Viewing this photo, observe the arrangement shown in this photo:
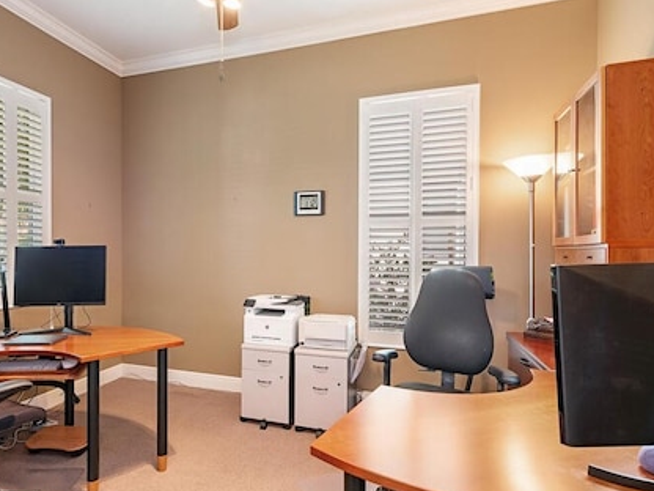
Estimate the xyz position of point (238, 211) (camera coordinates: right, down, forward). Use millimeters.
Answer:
(-837, -307, 3961)

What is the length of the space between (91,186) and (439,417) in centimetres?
366

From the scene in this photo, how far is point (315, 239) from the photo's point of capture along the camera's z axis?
378cm

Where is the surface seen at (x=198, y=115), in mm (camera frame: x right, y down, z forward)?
(-1228, -1219, 4032)

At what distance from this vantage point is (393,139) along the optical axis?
361 centimetres

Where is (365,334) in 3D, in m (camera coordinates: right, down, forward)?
(0.28, 0.73, 3.65)

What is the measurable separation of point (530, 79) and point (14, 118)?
382cm

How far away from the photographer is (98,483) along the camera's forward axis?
219cm

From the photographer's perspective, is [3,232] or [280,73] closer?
[3,232]

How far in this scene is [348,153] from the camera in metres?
3.71

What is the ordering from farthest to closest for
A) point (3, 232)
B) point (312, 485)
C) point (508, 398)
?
point (3, 232) → point (312, 485) → point (508, 398)

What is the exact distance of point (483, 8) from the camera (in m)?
3.42

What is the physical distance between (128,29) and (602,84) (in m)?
3.38

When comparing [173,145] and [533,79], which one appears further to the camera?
[173,145]

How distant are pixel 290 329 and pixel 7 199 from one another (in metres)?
2.35

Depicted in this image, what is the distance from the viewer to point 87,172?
3.77m

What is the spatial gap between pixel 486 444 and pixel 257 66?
3.56 metres

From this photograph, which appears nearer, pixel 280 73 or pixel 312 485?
pixel 312 485

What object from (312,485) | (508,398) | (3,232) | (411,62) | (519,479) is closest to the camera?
(519,479)

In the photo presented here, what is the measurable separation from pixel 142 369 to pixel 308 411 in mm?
1961

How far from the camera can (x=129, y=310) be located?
4201 millimetres

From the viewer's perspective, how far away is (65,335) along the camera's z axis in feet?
8.62

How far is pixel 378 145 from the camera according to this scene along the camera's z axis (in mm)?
3644
